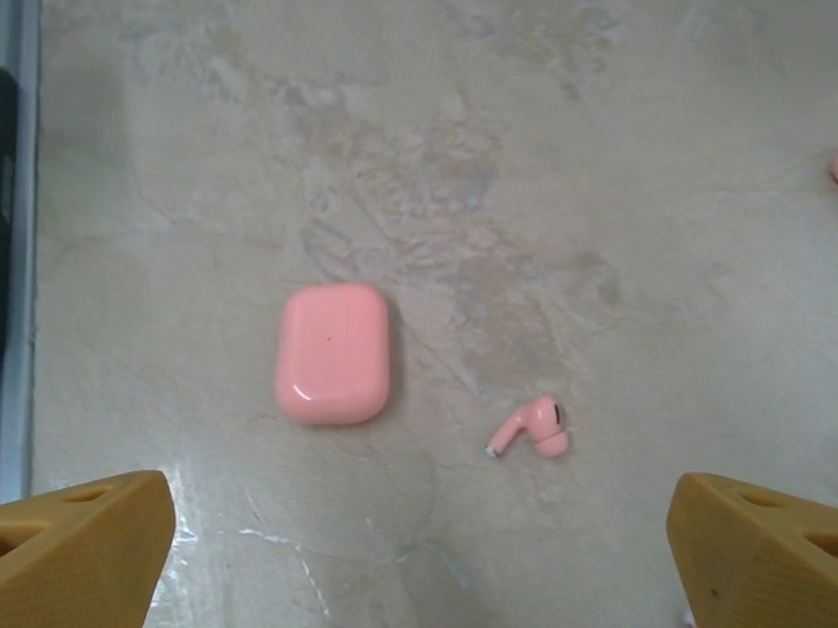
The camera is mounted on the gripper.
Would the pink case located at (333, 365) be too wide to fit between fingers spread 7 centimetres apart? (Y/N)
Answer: N
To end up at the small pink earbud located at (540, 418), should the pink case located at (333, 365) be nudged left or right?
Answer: right
